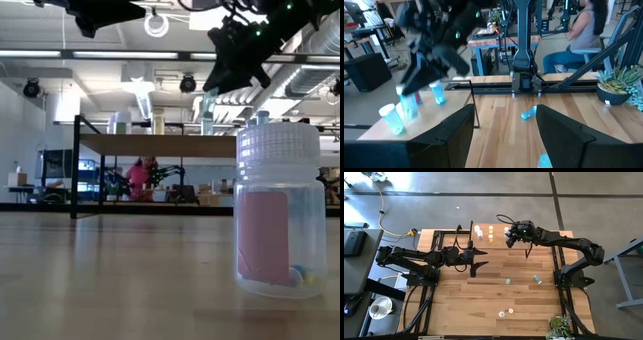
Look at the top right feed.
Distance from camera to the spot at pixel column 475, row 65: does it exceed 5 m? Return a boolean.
false
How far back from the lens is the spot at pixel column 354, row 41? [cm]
Looks like 300.4 cm.
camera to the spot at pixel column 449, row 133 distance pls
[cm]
Roughly 6.3 cm.
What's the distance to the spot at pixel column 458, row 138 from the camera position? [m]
Looks like 0.069 m.
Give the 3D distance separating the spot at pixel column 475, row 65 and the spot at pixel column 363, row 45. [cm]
Close to 285.8 cm.
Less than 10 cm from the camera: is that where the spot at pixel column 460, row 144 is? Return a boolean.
true
